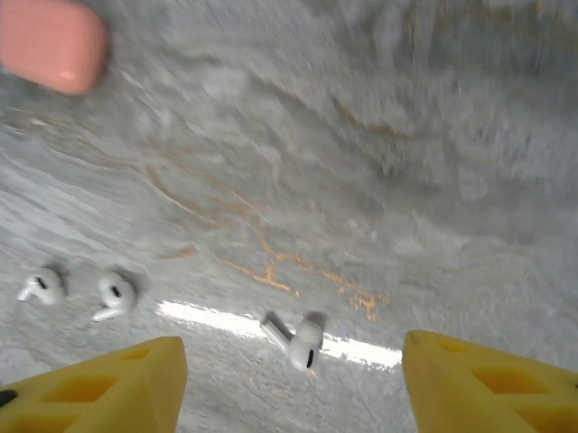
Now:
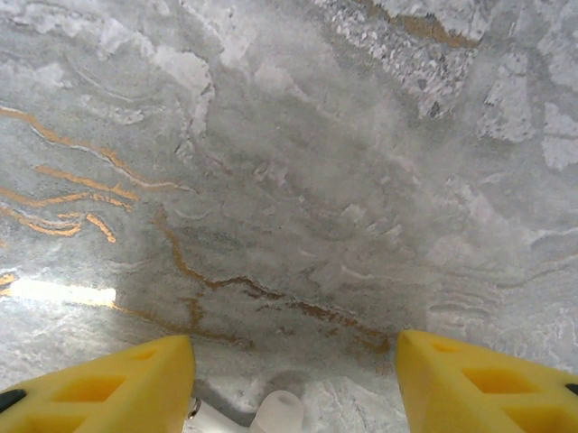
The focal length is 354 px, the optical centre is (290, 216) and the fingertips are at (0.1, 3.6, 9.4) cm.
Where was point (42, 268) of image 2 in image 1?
[205, 242]
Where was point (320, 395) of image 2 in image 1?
[334, 329]
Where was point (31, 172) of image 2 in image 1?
[204, 197]
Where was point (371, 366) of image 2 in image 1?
[364, 315]
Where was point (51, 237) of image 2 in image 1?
[210, 229]
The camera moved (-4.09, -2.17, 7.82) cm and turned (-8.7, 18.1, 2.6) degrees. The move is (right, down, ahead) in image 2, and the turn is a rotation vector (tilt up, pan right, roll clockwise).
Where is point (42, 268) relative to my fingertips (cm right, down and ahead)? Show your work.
In image 1: (205, 242)
Lens distortion: small
With the camera's turn undone = (205, 242) rotated by (8.7, -18.1, -2.6) degrees = (72, 195)
Disparity in y = 195 - 268 = -73 px
Pixels from centre = 195 - 216 = -21 px
Depth = (focal length × move down - pixels from centre × move ahead) / disparity = (354 × (-2.17) - (-21) × 7.82) / (-73) = (-768.18 - (-164.22)) / (-73) = -603.96 / (-73) = 8.3 cm
Right of the camera = (x - centre x) × depth / focal length = (42 - 290) × 8.3 / 354 = -5.8 cm
Down from the camera = (y - centre y) × depth / focal length = (268 - 216) × 8.3 / 354 = 1.2 cm
Offset = (right, down, depth) - fingertips = (-5.8, 1.2, 8.3) - (0.1, 3.6, 9.4) = (-5.9, -2.4, -1.1) cm
Is that point where the fingertips would close? no
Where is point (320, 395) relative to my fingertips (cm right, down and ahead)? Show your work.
In image 1: (334, 329)
Lens distortion: small
With the camera's turn undone = (334, 329) rotated by (8.7, -18.1, -2.6) degrees = (225, 273)
Disparity in y = 273 - 395 = -122 px
Pixels from centre = 273 - 216 = 57 px
Depth = (focal length × move down - pixels from centre × move ahead) / disparity = (354 × (-2.17) - 57 × 7.82) / (-122) = (-768.18 - 445.74) / (-122) = -1213.92 / (-122) = 10.0 cm
Right of the camera = (x - centre x) × depth / focal length = (320 - 290) × 10.0 / 354 = 0.8 cm
Down from the camera = (y - centre y) × depth / focal length = (395 - 216) × 10.0 / 354 = 5.1 cm
Offset = (right, down, depth) - fingertips = (0.8, 5.1, 10.0) - (0.1, 3.6, 9.4) = (0.7, 1.5, 0.6) cm
Is that point where the fingertips would close? maybe
